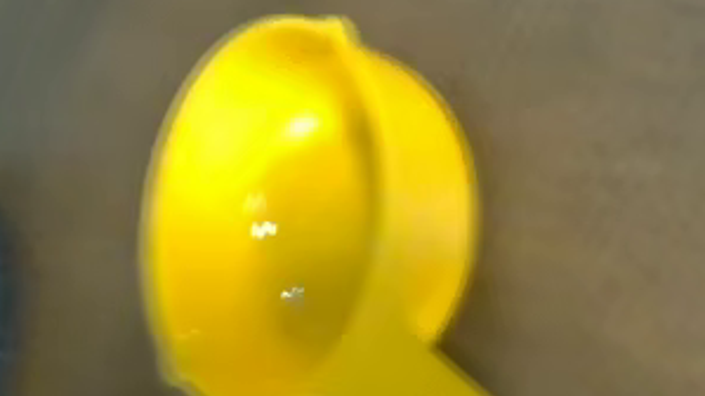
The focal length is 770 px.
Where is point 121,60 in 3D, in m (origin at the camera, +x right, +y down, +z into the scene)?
(-0.056, -0.034, 0.194)

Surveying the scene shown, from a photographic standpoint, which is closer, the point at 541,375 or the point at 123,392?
the point at 541,375

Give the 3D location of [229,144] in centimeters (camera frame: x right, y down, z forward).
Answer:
(-2.5, -1.1, 16.1)

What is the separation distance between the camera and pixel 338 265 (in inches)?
5.99

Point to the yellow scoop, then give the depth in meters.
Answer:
(300, 255), 0.157 meters

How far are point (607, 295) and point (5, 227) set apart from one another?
0.17m

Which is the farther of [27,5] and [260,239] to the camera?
[27,5]

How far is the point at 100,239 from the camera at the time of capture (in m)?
0.20

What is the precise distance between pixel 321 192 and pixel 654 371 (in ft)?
0.23

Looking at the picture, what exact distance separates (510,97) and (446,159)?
0.051ft

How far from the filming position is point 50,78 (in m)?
0.21

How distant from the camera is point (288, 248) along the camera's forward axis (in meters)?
0.16

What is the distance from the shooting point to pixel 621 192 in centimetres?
12.4

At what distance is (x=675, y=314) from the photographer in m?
0.12

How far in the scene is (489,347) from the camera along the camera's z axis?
137 mm

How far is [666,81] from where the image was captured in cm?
12.0

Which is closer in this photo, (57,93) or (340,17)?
(340,17)
